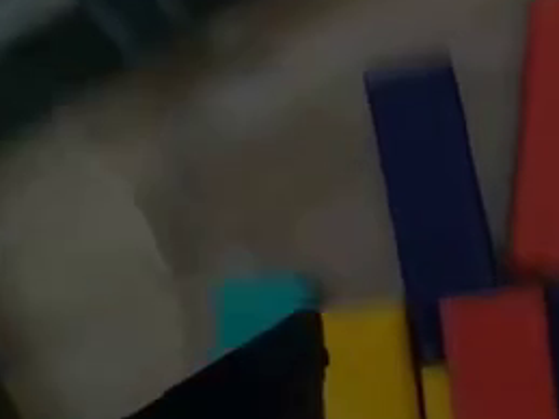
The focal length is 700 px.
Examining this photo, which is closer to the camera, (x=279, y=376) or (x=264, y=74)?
(x=279, y=376)

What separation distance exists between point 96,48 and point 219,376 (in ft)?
0.55

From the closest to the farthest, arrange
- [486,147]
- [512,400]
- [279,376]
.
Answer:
[279,376], [512,400], [486,147]

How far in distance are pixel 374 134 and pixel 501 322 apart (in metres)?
0.06

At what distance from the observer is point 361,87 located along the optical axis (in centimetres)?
20.6

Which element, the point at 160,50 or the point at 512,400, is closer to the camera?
the point at 512,400

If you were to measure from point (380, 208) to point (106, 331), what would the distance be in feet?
0.29

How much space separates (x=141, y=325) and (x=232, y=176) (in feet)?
0.17

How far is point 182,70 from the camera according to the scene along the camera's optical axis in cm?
22.2

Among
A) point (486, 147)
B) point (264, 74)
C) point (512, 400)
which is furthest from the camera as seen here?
point (264, 74)

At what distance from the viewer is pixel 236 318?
191mm

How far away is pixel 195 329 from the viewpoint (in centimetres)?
21.2

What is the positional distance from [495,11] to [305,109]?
63mm

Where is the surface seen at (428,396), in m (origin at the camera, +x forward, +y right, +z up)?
(0.170, 0.037, -0.047)

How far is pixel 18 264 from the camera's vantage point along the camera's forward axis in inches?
9.05

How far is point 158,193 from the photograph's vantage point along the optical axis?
220 millimetres

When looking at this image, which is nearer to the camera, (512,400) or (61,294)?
(512,400)

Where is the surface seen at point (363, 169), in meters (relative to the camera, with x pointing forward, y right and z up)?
(0.203, 0.025, 0.012)

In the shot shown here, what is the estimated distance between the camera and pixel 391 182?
0.596 feet

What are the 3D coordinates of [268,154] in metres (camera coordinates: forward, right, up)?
(0.211, -0.002, 0.016)

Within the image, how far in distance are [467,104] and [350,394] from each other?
3.44 inches

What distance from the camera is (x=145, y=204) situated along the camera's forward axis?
0.22m

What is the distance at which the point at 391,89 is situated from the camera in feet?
0.61
